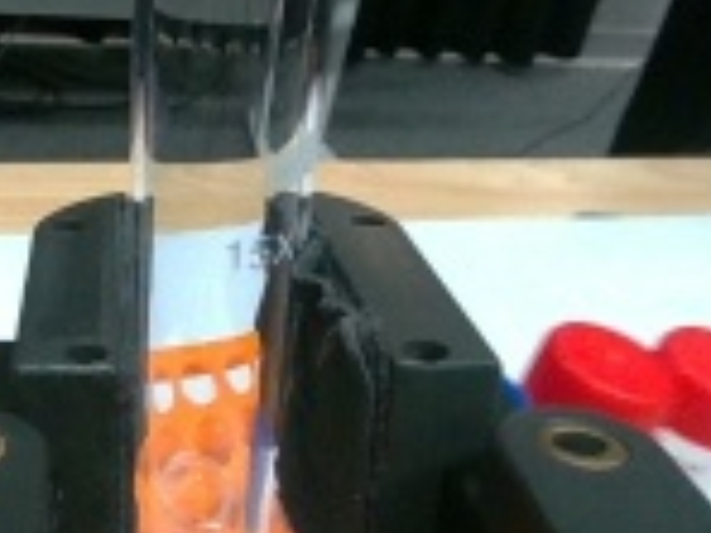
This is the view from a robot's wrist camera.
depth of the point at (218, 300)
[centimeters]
8.6

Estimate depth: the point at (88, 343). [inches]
3.0

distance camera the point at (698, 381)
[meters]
0.185

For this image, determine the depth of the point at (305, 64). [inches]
3.2

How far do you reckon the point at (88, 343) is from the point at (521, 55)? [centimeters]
269.9

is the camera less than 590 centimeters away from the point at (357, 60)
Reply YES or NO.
YES

